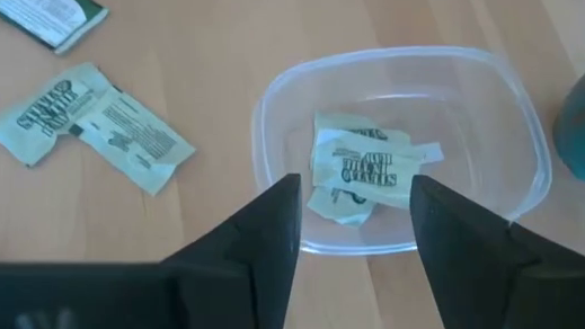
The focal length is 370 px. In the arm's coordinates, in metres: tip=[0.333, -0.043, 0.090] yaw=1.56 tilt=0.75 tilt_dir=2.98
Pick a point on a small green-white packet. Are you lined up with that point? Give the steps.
Small green-white packet: at (29, 125)
Spot straight below the gripper: (316, 238)
Gap right in the image ≈ -0.157 m
Gap up in the image ≈ 0.055 m
Image right, in the arm's axes = (cos(yaw), sin(yaw)) = (cos(1.56), sin(1.56)) = (0.011, 1.000)
Image up, in the arm's axes = (-sin(yaw), cos(yaw)) = (-1.000, 0.011)
Move = gap right × image right + gap up × image up = -0.157 × (0.011, 1.000) + 0.055 × (-1.000, 0.011) = (-0.057, -0.156) m
Goal = tip + move = (0.333, -0.043) + (-0.057, -0.156) = (0.276, -0.199) m
Distance to move = √((-0.057)² + (-0.156)²) = 0.166 m
Lined up (within 0.02 m)? 0.166 ≥ 0.02, so no
